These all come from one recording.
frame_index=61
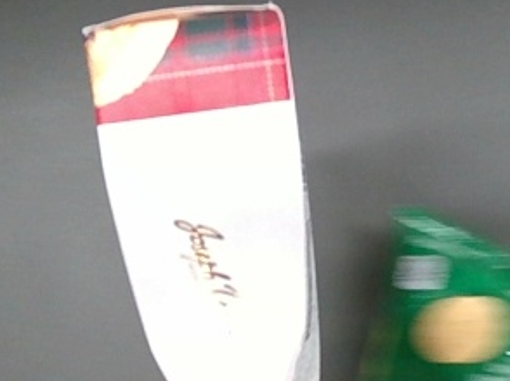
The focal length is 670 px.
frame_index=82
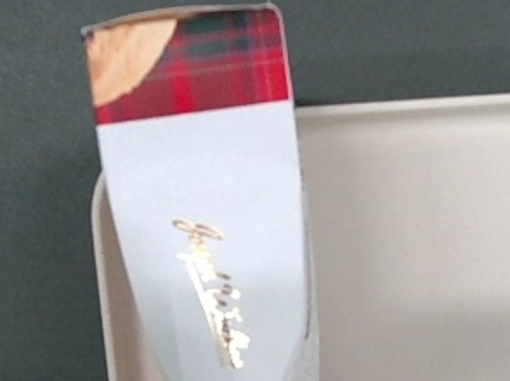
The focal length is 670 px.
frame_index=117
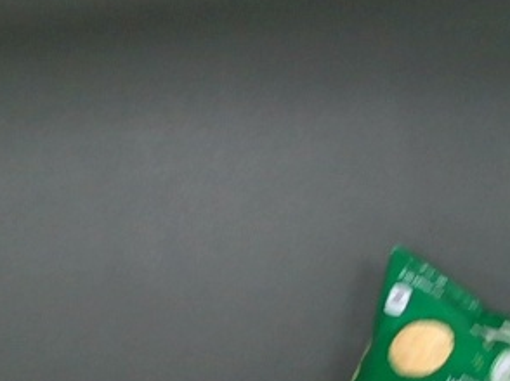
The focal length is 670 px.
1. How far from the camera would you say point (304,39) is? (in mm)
558mm.
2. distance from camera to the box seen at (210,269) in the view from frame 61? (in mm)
120mm.
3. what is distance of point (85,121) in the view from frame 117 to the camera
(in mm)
576mm.
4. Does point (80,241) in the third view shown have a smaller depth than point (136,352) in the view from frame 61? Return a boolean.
False
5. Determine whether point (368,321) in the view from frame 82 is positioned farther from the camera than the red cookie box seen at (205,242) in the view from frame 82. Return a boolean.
True
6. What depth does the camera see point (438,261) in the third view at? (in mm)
528mm.
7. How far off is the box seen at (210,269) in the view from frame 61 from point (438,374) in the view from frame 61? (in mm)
293mm.
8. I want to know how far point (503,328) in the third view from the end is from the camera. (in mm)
364mm.
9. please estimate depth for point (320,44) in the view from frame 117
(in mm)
556mm.
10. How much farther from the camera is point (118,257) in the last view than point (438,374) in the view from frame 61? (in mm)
187mm.
